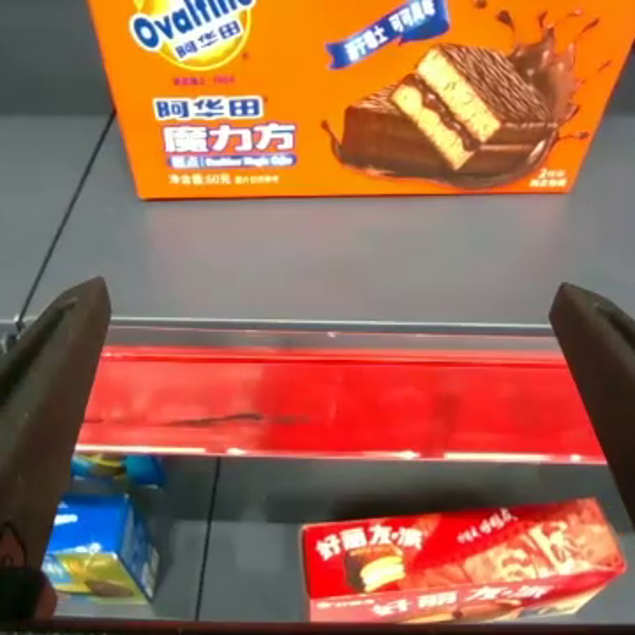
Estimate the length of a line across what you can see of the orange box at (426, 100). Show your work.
Actual size ≈ 18.8 cm
Edges: (113, 100), (607, 100)
Size in pixels = 607 - 113 = 494 px
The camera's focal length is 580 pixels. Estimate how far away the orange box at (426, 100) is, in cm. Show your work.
Depth = focal length · actual size / size in pixels = 580 · 18.8 / 494 = 22.1 cm
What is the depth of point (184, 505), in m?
0.596
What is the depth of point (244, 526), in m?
0.582
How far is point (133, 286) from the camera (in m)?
0.221
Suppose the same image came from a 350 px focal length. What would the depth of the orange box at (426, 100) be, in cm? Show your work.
Depth = focal length · actual size / size in pixels = 350 · 18.8 / 494 = 13.3 cm
